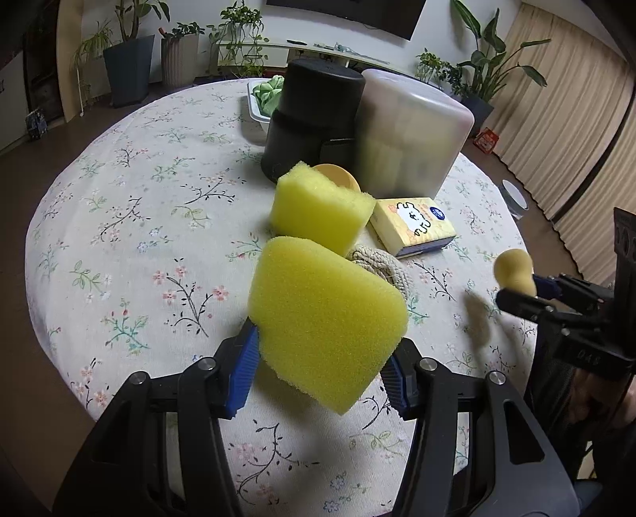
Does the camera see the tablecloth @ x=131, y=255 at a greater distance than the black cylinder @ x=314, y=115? no
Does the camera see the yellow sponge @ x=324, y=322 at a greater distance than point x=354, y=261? no
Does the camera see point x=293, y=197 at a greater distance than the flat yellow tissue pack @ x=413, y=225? no
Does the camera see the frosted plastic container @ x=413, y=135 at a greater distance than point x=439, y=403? yes
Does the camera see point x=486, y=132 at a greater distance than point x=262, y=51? yes
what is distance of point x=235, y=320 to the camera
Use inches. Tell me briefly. Close to 5.6 inches.
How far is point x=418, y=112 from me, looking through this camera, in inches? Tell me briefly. Depth: 6.3 inches.
